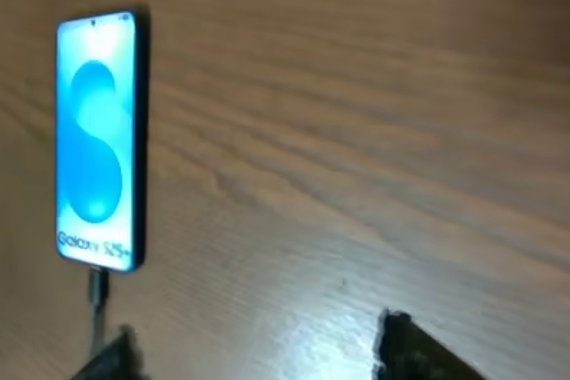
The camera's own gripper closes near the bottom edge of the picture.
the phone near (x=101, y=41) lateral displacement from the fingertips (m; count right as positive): -0.090
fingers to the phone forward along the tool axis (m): 0.225
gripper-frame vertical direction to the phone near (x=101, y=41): up
